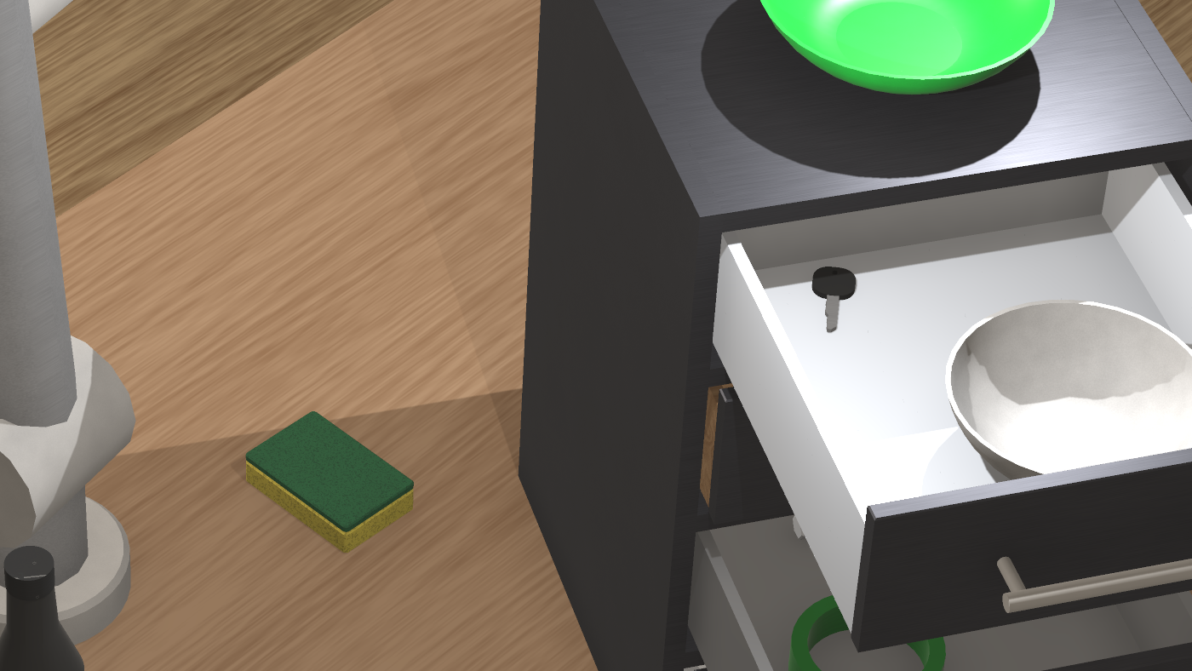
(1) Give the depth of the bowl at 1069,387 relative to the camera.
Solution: The depth at the bowl at 1069,387 is 2.44 metres.
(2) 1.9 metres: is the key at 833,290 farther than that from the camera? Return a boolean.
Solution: True
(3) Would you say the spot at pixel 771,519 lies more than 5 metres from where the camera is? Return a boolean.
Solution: False
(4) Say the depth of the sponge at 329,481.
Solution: The sponge at 329,481 appears at a camera distance of 2.87 metres.
